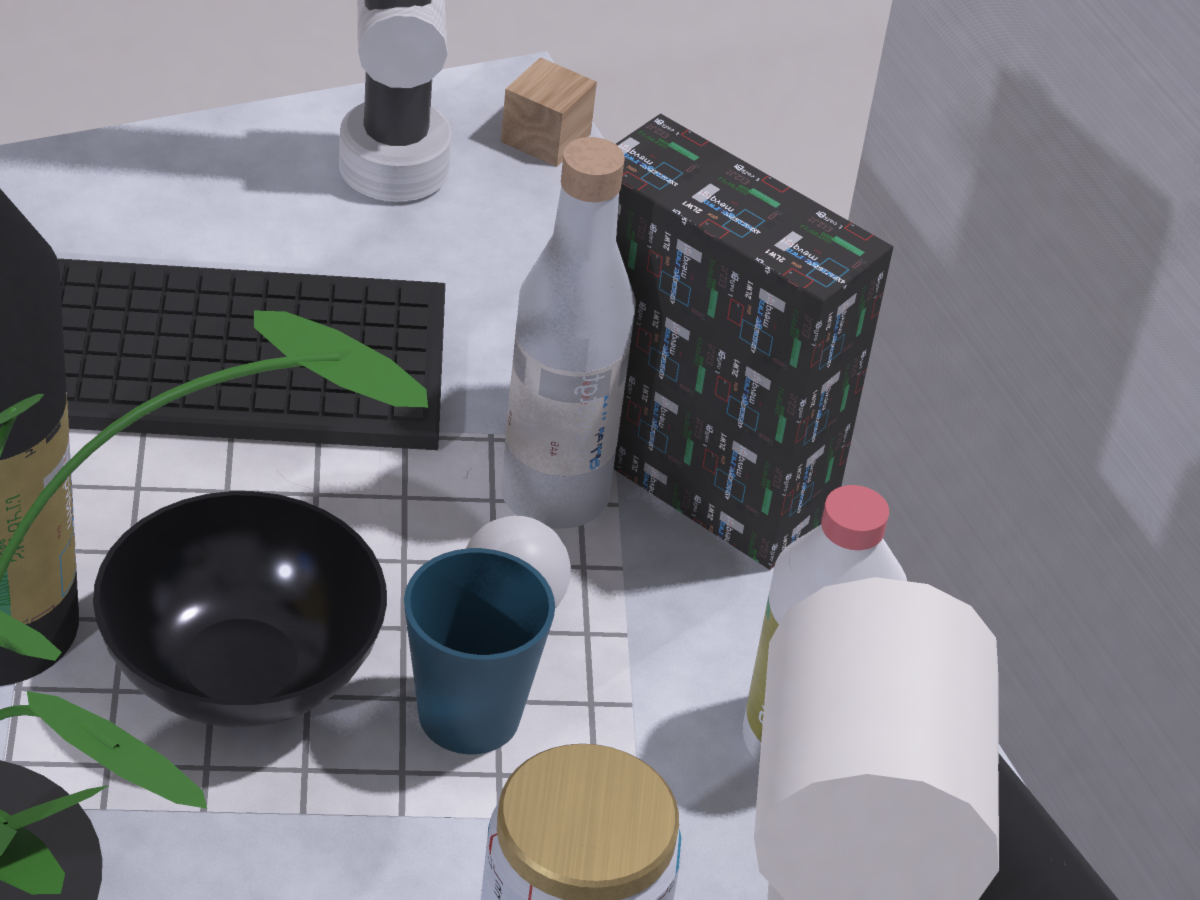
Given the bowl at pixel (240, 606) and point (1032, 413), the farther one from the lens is point (1032, 413).
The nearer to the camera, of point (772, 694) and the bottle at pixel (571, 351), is point (772, 694).
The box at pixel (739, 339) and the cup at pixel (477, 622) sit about 0.20 m from each other.
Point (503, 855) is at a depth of 1.17 m.
